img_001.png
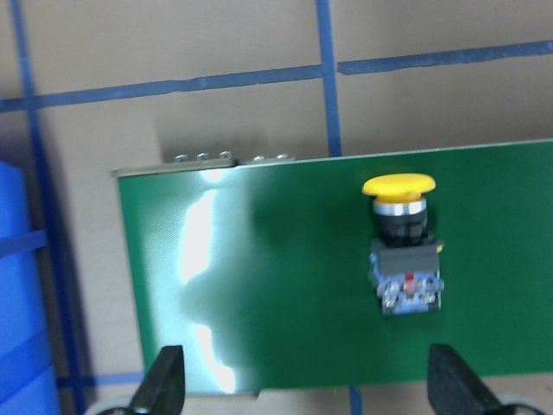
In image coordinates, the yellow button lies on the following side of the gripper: right.
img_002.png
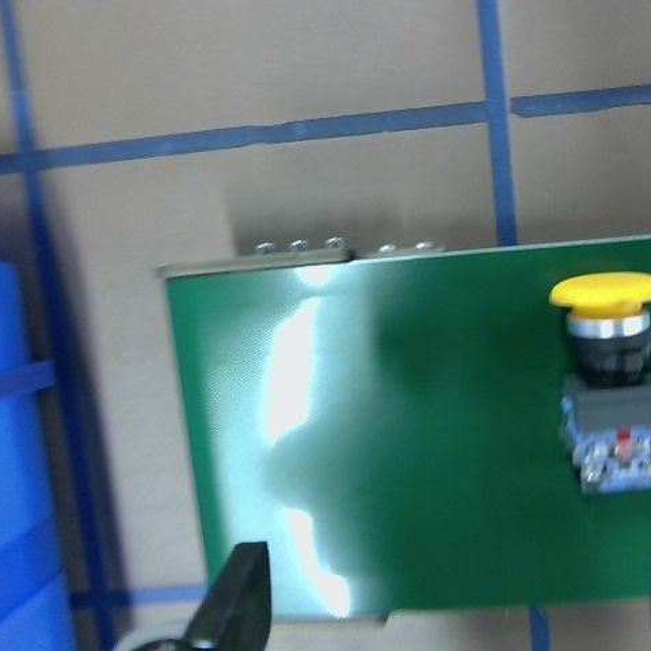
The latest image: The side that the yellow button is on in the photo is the right.
